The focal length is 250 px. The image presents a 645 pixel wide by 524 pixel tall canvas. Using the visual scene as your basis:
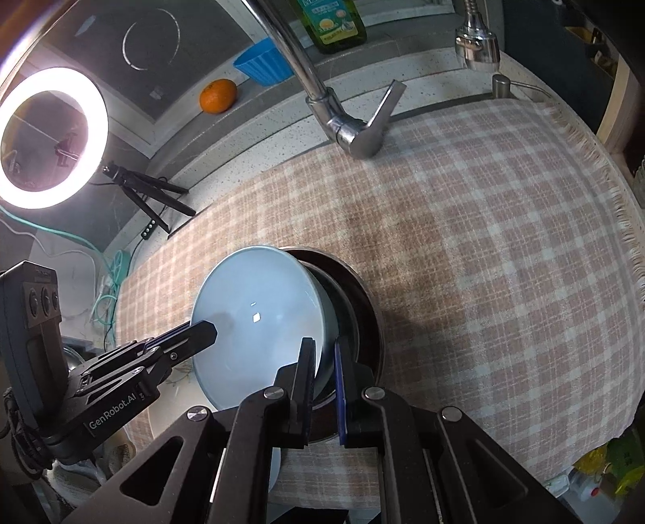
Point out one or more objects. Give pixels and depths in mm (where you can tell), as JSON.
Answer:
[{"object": "green bottle", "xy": [332, 24]}, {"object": "lit ring lamp", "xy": [53, 136]}, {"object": "dark metal bowl", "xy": [358, 306], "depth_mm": 149}, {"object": "tap", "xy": [355, 129], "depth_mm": 225}]

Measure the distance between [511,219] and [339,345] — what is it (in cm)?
20.6

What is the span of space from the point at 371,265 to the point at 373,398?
16.6 centimetres

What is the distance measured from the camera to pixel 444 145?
0.227 meters

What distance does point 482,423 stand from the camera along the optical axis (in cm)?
15.4

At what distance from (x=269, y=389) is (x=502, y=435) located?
0.211 m

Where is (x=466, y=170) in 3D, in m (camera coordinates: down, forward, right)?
(-0.114, 0.211, 0.148)

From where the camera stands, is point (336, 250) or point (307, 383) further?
point (336, 250)

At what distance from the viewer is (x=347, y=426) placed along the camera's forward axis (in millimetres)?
67

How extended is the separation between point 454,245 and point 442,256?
0.052 ft

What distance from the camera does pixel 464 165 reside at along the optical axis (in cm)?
21.3

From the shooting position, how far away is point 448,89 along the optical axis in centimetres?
27.6

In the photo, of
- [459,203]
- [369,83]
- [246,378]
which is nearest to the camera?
[246,378]

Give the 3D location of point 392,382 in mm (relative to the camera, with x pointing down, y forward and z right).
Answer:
(88, 195, 58)

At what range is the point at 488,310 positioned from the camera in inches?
6.99

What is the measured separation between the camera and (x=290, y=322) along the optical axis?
6.28 inches

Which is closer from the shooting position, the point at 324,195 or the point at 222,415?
the point at 222,415

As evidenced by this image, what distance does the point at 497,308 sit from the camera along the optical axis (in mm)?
175
